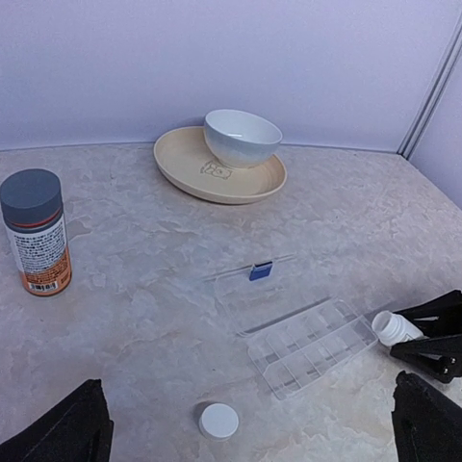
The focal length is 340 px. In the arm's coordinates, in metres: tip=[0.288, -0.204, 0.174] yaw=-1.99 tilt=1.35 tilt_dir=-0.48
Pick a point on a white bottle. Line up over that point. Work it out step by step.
White bottle: at (394, 329)
Spot straight below the gripper: below the picture
Gap right in the picture ≈ 0.176 m
Gap up in the picture ≈ 0.128 m
Picture right, in the arm's axes = (cos(yaw), sin(yaw)) = (cos(-1.99), sin(-1.99)) = (-0.407, -0.913)
Picture up, in the arm's axes = (-sin(yaw), cos(yaw)) = (0.913, -0.407)
Move = gap right × picture right + gap up × picture up = 0.176 × (-0.407, -0.913) + 0.128 × (0.913, -0.407) = (0.045, -0.213) m
Goal = tip + move = (0.288, -0.204) + (0.045, -0.213) = (0.333, -0.417) m
Distance to move = √(0.045² + (-0.213)²) = 0.218 m
Lined up before moving (within 0.02 m)? 0.218 ≥ 0.02, so no
